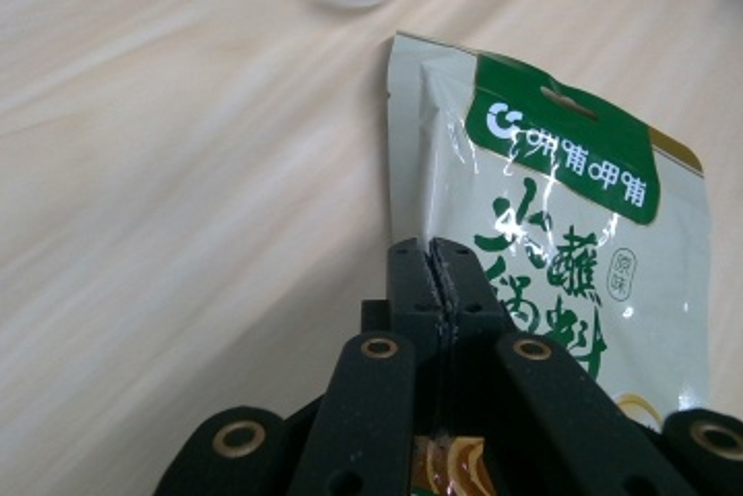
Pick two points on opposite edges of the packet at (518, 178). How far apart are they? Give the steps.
Actual size ≈ 13.4 cm
Endpoints: (388, 81), (704, 317)
Size in pixels = √((704 − 388)² + (317 − 81)²) = 394 px
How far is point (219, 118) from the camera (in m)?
0.136
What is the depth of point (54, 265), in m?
0.113
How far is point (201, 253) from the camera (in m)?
0.122
